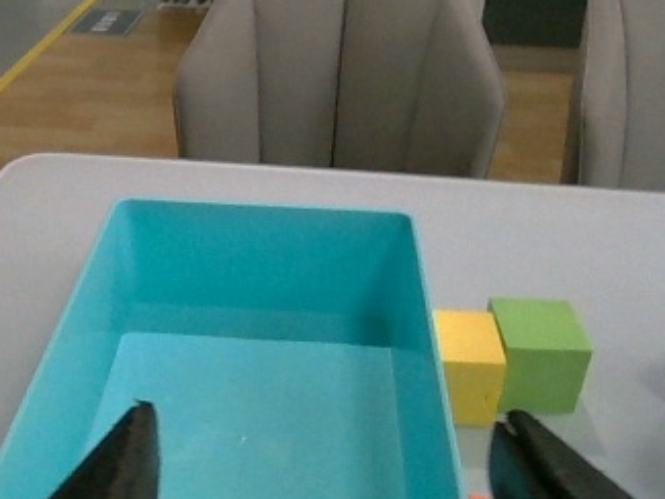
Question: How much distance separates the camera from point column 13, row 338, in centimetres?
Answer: Point column 13, row 338 appears at a camera distance of 65.9 cm.

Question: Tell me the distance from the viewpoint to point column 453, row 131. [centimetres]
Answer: Point column 453, row 131 is at a depth of 101.7 cm.

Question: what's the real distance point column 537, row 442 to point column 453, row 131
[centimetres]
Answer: A string stretched from point column 537, row 442 to point column 453, row 131 would measure 94.7 cm.

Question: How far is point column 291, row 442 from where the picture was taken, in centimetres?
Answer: Along the camera's viewing axis, point column 291, row 442 is 57.6 cm out.

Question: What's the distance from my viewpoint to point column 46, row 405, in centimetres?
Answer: The range from the camera to point column 46, row 405 is 47.6 cm.

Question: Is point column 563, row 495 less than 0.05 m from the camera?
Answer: No.

